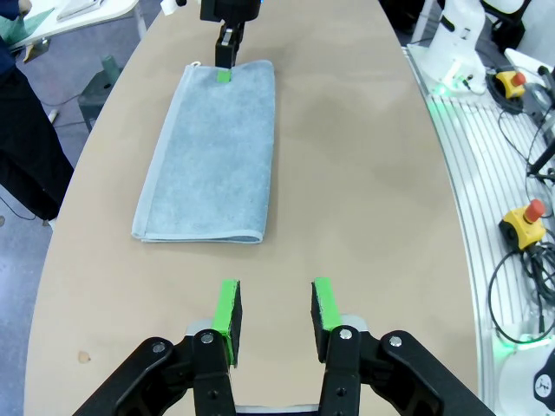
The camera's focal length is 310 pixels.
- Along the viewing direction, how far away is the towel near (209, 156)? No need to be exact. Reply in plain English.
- The depth is 45 centimetres.
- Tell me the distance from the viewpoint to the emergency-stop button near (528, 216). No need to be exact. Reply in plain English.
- Maybe 48 centimetres.
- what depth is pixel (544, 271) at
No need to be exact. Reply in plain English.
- I'd estimate 48 centimetres.
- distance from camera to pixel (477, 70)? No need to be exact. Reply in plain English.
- 69 centimetres from the camera.
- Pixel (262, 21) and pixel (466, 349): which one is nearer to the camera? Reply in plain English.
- Pretty sure it's pixel (466, 349).
